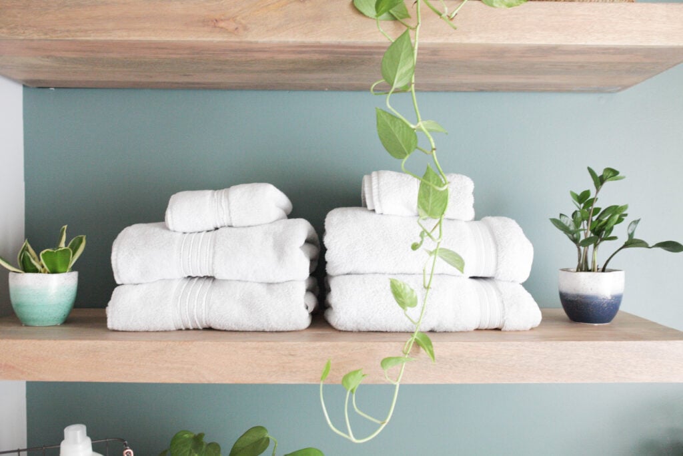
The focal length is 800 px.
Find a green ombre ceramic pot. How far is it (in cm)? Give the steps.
Pixel: (43, 296)
Endpoints: (9, 300), (75, 294)
Size in pixels = sqrt((75 - 9)^2 + (300 - 294)^2) = 66 px
Physical size ≈ 10.4 cm
Distance from the camera = focal length * physical size / size in pixels = 800 * 10.4 / 66 = 126.1 cm
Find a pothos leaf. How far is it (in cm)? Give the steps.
Pixel: (399, 61)
Endpoints: (394, 88), (405, 30)
Size in pixels = sqrt((405 - 394)^2 + (88 - 30)^2) = 59 px
Physical size ≈ 8.1 cm
Distance from the camera = focal length * physical size / size in pixels = 800 * 8.1 / 59 = 109.8 cm
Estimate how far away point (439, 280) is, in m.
1.243
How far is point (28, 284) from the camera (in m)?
1.252
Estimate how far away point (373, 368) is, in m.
1.163
